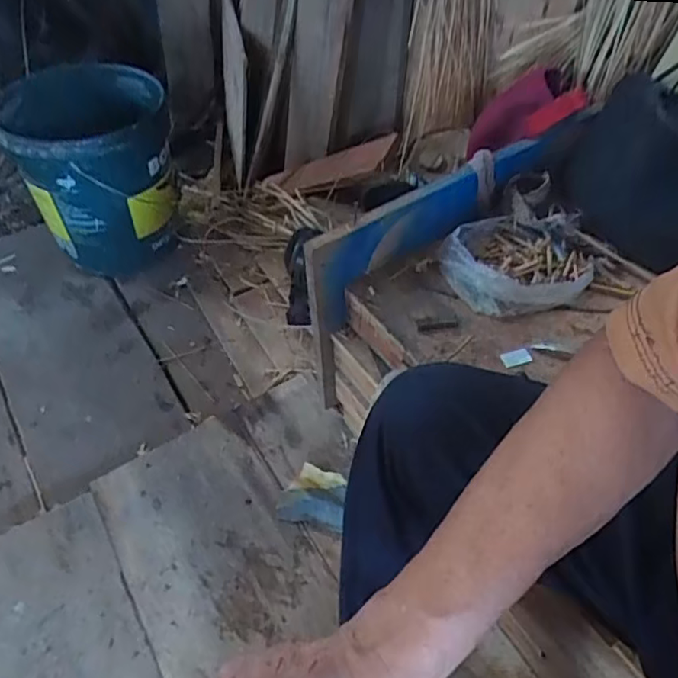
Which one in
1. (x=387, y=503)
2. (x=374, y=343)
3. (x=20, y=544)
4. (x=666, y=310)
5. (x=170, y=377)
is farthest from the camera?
(x=170, y=377)

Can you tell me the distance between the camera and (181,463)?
0.942m

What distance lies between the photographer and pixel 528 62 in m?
1.069

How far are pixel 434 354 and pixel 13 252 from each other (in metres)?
1.065

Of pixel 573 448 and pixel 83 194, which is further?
pixel 83 194

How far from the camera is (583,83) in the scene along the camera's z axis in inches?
36.75

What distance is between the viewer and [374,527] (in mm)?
504

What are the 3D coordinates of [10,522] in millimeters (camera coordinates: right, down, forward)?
(-495, 277, 903)

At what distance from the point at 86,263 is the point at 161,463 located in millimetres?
532

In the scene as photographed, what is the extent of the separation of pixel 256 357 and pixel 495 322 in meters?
0.510

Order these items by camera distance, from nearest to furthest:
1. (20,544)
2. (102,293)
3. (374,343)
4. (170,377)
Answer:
1. (374,343)
2. (20,544)
3. (170,377)
4. (102,293)

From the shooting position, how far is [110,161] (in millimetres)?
1053

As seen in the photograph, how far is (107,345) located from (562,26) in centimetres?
95.5

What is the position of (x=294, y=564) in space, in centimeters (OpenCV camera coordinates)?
(-6.3, 31.4, 83.0)

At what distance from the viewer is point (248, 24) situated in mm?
1550

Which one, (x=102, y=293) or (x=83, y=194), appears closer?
(x=83, y=194)

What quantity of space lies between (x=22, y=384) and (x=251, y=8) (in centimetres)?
106.8

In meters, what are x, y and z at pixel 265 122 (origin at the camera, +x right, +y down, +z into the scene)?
(-0.189, -0.559, 1.561)

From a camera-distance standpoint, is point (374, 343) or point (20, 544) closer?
point (374, 343)

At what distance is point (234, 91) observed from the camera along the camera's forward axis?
162.5cm

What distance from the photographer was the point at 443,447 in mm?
459

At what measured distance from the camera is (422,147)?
110.2 centimetres

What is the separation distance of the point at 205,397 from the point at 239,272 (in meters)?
0.284
